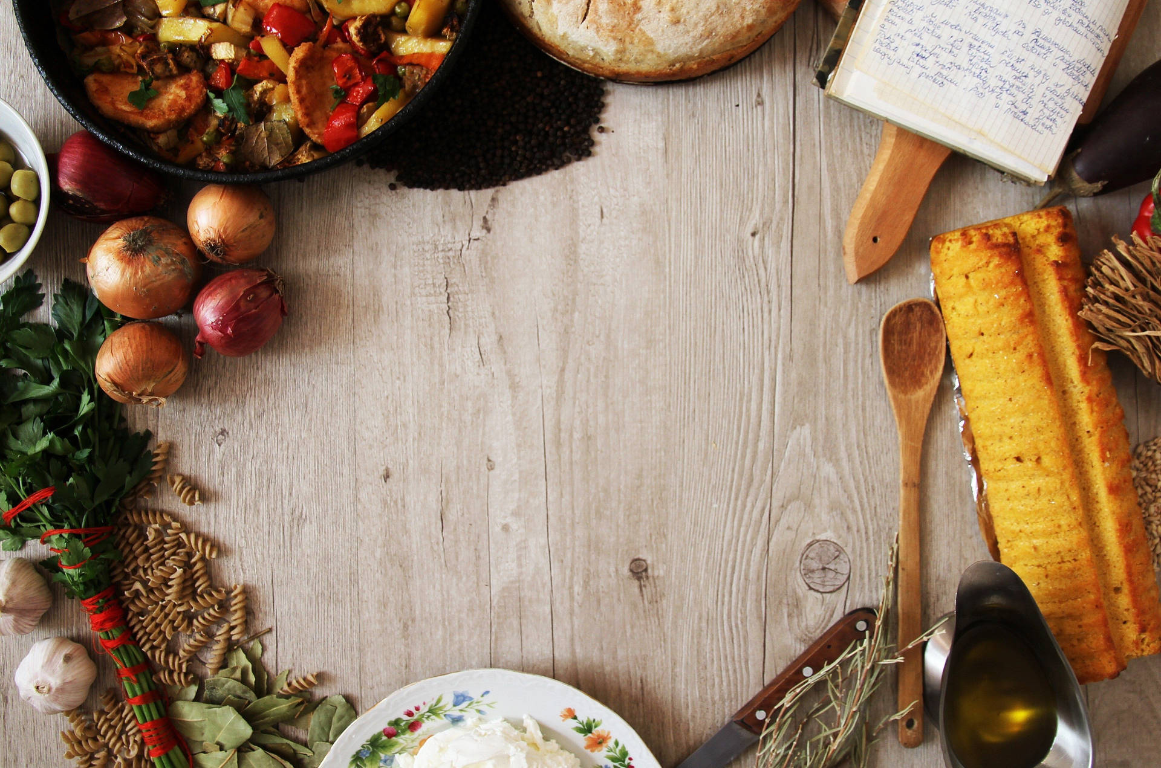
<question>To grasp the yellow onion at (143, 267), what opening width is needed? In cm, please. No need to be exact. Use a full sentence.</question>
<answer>Width-wise, the yellow onion at (143, 267) comes in at 8 centimeters.</answer>
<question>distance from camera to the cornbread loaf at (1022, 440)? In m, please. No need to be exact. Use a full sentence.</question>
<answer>The cornbread loaf at (1022, 440) lies at roughly 0.52 meters from the camera.</answer>
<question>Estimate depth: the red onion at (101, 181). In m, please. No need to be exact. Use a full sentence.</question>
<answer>The red onion at (101, 181) has a depth from the camera of 0.53 meters.</answer>
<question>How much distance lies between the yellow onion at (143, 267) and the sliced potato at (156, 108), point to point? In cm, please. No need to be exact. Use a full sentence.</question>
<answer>The yellow onion at (143, 267) and the sliced potato at (156, 108) sit about 10 centimeters from each other.</answer>
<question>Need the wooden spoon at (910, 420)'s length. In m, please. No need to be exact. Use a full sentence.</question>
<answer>From one end to the other, the wooden spoon at (910, 420) is roughly 0.30 meters.</answer>
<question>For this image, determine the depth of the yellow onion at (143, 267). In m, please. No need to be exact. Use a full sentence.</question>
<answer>From where the picture was taken, the yellow onion at (143, 267) is about 0.53 meters away.</answer>
